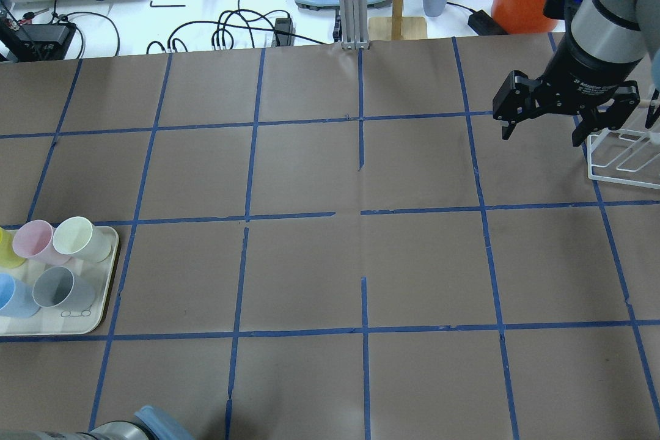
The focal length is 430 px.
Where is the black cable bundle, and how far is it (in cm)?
(280, 25), 121.5 cm
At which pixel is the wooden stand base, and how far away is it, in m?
(398, 27), 1.144 m
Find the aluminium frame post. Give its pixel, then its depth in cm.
(354, 13), 97.1 cm
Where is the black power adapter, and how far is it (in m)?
(483, 24), 1.154 m
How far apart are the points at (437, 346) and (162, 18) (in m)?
1.212
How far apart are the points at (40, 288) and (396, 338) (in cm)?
65.6
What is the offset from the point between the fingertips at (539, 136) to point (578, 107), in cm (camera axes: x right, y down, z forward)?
0.4, -1.6, -8.9
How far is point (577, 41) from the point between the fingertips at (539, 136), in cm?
17.9
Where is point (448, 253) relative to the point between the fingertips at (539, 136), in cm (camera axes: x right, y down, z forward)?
-6.2, 17.8, 26.9
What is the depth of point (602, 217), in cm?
85.2
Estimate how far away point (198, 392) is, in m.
0.760
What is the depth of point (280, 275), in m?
0.837
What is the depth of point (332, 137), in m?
0.965
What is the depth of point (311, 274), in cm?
83.4
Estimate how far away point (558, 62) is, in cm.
43.5
